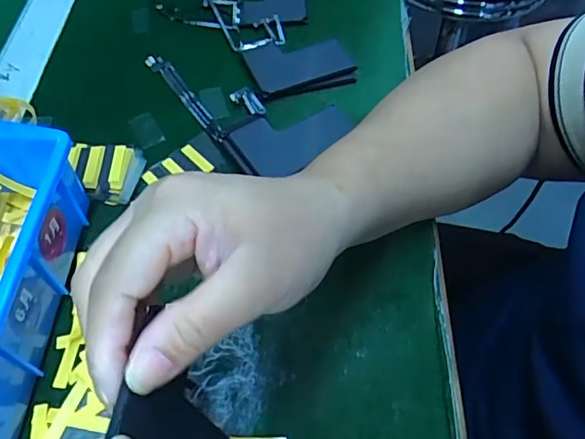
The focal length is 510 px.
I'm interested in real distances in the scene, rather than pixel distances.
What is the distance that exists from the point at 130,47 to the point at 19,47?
3.69 inches

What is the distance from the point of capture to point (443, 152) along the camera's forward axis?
268mm

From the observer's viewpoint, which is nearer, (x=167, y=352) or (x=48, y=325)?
(x=167, y=352)

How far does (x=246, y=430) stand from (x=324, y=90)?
0.828ft

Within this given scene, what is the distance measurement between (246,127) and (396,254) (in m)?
0.133

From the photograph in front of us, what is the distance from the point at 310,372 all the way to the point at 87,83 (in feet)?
0.957

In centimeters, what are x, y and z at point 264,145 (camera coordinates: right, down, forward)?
(-1.9, -5.1, 34.9)

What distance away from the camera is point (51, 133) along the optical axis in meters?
0.283

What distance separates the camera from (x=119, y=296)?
6.74 inches

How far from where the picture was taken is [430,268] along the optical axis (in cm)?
30.6

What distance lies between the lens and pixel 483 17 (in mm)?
964

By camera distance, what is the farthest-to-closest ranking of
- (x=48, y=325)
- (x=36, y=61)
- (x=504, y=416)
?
(x=36, y=61) → (x=504, y=416) → (x=48, y=325)

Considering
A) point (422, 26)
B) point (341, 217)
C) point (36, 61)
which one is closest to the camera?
point (341, 217)

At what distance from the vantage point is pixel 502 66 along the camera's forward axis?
31.1 cm

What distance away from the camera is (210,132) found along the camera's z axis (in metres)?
0.368

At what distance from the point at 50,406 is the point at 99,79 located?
25.5 centimetres

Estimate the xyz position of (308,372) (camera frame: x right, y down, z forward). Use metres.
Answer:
(0.008, 0.082, 0.274)

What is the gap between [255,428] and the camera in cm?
25.9

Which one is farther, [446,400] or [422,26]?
[422,26]

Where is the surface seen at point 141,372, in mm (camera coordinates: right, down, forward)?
(-51, 52, 172)

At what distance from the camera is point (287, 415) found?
262 mm

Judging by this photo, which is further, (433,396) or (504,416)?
(504,416)
